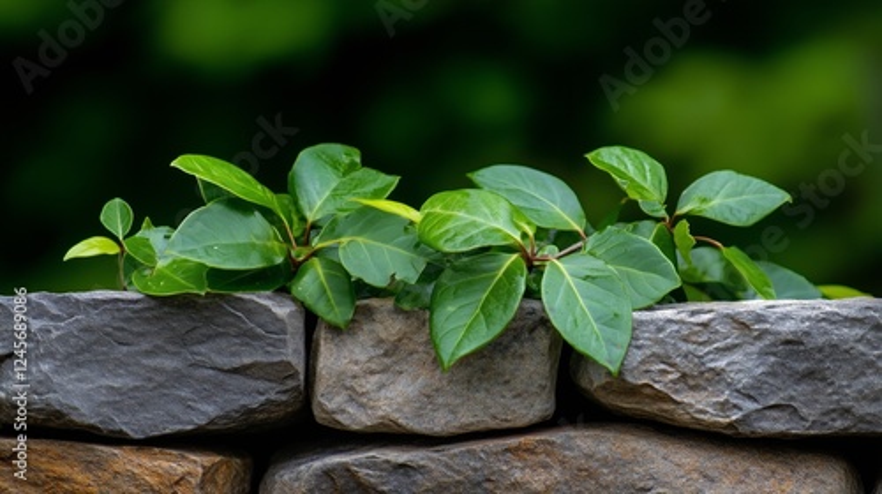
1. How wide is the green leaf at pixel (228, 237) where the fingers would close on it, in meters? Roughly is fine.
0.04
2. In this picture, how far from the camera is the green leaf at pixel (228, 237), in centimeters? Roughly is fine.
107
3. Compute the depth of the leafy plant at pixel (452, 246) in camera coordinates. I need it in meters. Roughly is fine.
1.04
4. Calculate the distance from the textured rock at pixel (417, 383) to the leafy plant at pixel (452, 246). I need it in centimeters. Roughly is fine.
9
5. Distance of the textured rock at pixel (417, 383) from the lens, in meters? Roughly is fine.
1.06
